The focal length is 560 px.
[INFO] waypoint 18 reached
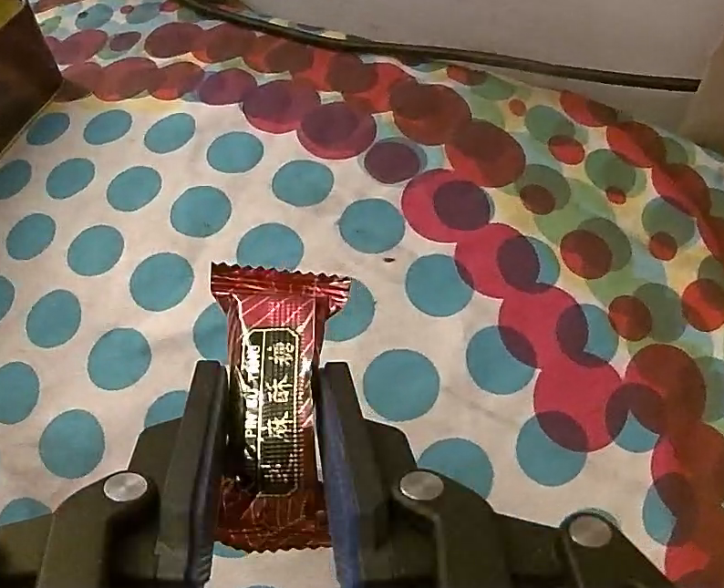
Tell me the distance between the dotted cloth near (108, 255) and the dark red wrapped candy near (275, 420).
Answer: 12.7 centimetres
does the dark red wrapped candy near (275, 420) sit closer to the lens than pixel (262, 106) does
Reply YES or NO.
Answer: YES
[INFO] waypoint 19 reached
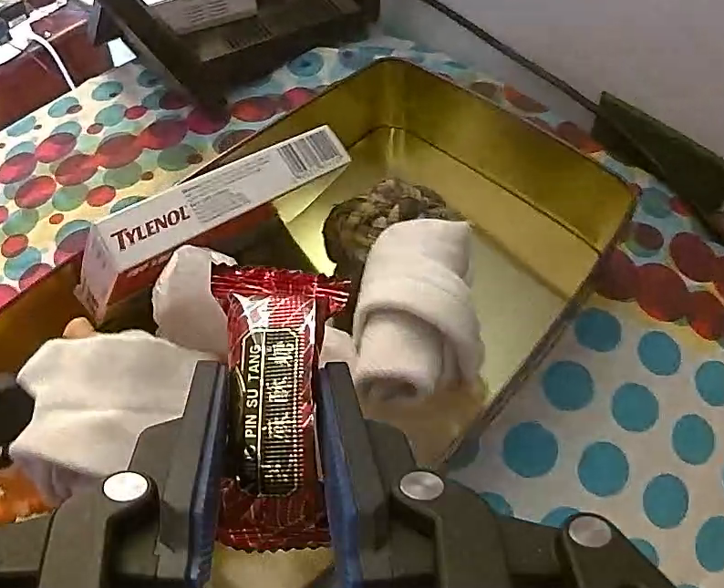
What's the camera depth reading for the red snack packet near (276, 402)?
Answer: 11.2 centimetres
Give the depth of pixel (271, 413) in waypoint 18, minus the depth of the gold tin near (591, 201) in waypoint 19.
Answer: -14.0 centimetres
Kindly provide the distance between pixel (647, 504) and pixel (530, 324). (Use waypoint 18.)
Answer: 7.4 centimetres
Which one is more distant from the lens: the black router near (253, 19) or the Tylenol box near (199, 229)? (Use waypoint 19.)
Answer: the black router
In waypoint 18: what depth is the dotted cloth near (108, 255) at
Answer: 19.9 centimetres
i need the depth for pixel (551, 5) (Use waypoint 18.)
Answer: 22.1 centimetres
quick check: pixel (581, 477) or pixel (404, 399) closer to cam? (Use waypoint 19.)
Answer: pixel (404, 399)
